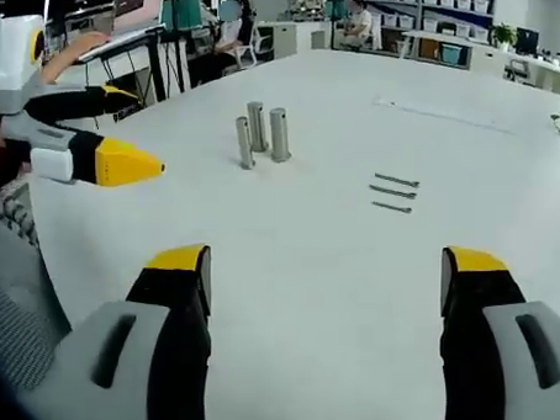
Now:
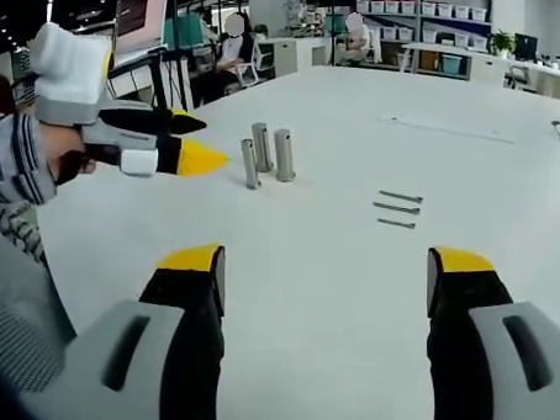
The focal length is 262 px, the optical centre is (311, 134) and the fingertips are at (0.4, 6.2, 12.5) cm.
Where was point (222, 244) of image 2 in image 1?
[208, 243]
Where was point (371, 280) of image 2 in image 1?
[366, 264]
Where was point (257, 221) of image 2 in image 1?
[251, 202]
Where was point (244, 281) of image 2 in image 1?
[239, 266]
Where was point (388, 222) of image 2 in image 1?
[382, 205]
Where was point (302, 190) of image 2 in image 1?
[298, 171]
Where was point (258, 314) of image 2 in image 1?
[252, 301]
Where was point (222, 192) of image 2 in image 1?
[216, 172]
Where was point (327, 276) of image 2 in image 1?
[321, 260]
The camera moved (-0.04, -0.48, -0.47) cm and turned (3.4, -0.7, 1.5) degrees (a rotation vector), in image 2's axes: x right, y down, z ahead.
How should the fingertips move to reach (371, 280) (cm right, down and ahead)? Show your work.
Match in image 1: (366, 264)
Lens distortion: too large to triangulate
Depth ~ 18.4 cm
Right of the camera ~ 4.9 cm
Down from the camera ~ 11.8 cm
Offset = (right, down, depth) - fingertips = (4.9, 11.8, 18.4) - (0.4, 6.2, 12.5) = (4.5, 5.6, 5.9) cm
Would the fingertips close on that exact spot? no
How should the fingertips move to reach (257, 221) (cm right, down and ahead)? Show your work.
Match in image 1: (251, 202)
Lens distortion: small
With the camera's turn undone = (251, 202) rotated by (-3.4, 0.7, -1.5) degrees = (255, 220)
Shift in x = 255 - 257 = -2 px, too small to triangulate
Depth ~ 25.6 cm
Right of the camera ~ -5.7 cm
Down from the camera ~ 8.9 cm
Offset = (right, down, depth) - fingertips = (-5.7, 8.9, 25.6) - (0.4, 6.2, 12.5) = (-6.1, 2.7, 13.1) cm
Would the fingertips close on that exact spot? no
